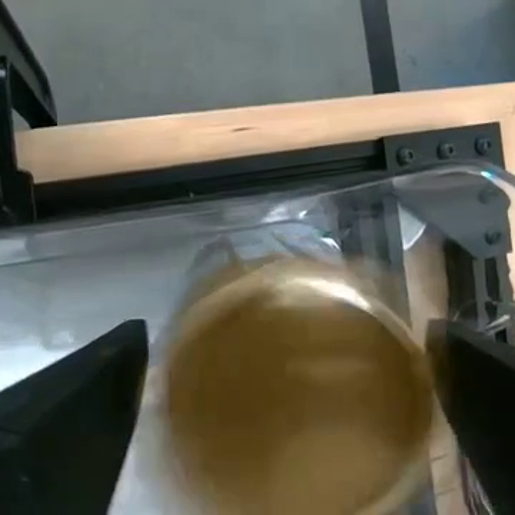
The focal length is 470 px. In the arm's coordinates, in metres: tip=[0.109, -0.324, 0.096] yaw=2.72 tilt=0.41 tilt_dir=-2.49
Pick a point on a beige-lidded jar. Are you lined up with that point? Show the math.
Beige-lidded jar: pixel (293, 375)
Going straight down, the gripper lands at: (289, 338)
Gap right in the image ≈ 0.001 m
Gap up in the image ≈ -0.009 m
Image right, in the arm's axes = (cos(yaw), sin(yaw)) = (cos(2.72), sin(2.72)) = (-0.912, 0.409)
Image up, in the arm's axes = (-sin(yaw), cos(yaw)) = (-0.409, -0.912)
Move = gap right · image right + gap up · image up = 0.001 · (-0.912, 0.409) + (-0.009) · (-0.409, -0.912) = (0.003, 0.009) m
Goal = tip + move = (0.109, -0.324) + (0.003, 0.009) = (0.112, -0.315) m
Distance to move = √(0.003² + 0.009²) = 0.009 m
Lined up (within 0.02 m)? 0.009 < 0.02, so yes
